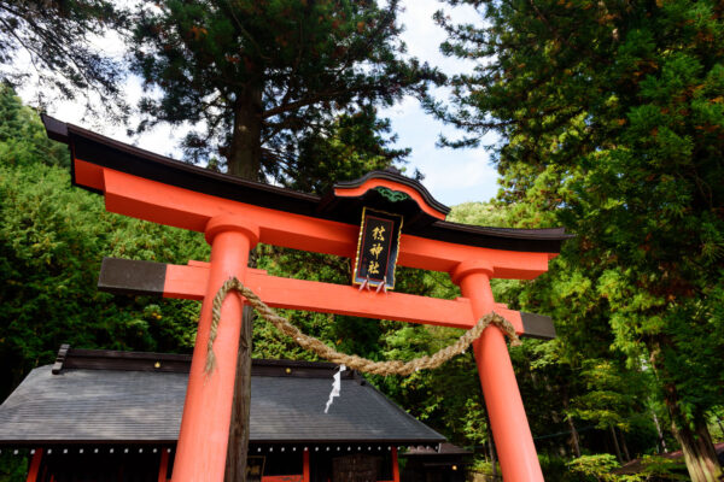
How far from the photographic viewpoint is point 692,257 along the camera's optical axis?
3.81m

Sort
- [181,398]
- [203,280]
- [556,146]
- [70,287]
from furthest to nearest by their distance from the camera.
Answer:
1. [70,287]
2. [556,146]
3. [181,398]
4. [203,280]

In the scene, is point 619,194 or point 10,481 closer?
point 619,194

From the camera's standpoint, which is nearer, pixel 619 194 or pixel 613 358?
pixel 619 194

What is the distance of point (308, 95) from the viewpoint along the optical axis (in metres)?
6.06

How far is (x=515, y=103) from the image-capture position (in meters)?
5.76

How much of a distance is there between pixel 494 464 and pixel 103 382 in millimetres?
12139

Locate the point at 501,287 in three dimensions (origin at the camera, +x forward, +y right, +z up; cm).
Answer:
(1077, 418, -139)

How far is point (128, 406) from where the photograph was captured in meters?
7.25

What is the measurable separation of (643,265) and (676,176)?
110 cm

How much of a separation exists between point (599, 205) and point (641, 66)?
64.2 inches

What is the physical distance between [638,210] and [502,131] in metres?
2.81

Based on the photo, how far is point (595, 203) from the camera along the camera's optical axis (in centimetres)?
454

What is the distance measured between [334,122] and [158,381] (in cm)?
752

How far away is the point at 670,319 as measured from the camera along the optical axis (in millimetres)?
3814

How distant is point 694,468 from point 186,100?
12123 mm

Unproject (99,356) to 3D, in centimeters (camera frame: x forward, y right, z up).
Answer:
(898, -656, -288)

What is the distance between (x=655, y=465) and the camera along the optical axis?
26.1 ft

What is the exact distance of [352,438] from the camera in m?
7.25

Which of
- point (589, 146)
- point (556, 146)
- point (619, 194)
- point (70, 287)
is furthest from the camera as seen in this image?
point (70, 287)

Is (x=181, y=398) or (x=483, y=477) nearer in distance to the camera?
(x=181, y=398)

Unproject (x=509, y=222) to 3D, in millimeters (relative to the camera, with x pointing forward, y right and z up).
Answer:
(10547, 4337, 549)

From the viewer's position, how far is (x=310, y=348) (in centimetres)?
289
